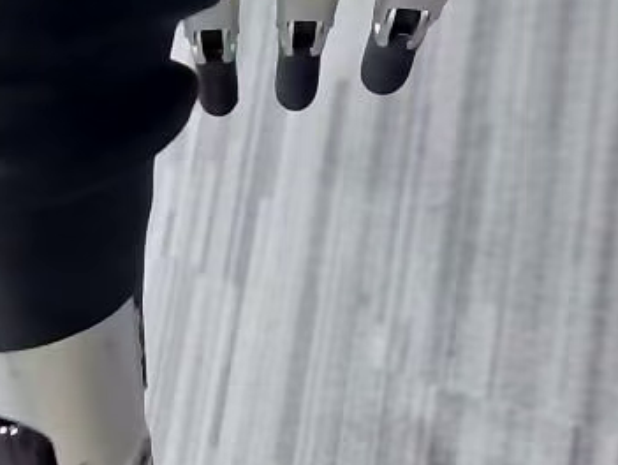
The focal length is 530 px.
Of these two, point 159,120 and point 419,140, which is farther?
point 419,140

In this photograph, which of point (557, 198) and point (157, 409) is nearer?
point (557, 198)

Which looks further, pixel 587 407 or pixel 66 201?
pixel 587 407

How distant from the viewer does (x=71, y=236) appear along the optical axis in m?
0.06

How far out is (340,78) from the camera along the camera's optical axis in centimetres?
66.1

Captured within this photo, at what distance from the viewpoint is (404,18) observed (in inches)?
5.76

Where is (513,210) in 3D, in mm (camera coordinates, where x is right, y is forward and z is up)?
(189, 541, 22)

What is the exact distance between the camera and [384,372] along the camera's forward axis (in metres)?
0.58

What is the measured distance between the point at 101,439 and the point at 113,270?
2.6 cm

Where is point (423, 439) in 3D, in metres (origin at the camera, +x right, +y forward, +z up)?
(0.107, 0.549, -0.199)

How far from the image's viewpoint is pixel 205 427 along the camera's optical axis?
2.289 feet

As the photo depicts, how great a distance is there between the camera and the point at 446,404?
21.41 inches

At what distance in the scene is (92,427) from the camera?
71 mm

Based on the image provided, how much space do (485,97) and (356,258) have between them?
21.1 centimetres

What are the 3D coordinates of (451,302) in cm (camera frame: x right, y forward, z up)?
(13.6, 55.6, -6.7)

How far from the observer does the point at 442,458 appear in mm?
539

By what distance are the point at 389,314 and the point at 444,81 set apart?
0.831 feet

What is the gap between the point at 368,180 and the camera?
620 millimetres

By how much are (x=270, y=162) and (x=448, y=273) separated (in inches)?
10.59

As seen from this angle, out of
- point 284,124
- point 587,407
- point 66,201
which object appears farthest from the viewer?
point 284,124

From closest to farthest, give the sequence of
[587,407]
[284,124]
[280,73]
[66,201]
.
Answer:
[66,201] → [280,73] → [587,407] → [284,124]

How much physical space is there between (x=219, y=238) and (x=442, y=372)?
337 millimetres

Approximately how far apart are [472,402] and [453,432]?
0.113 feet
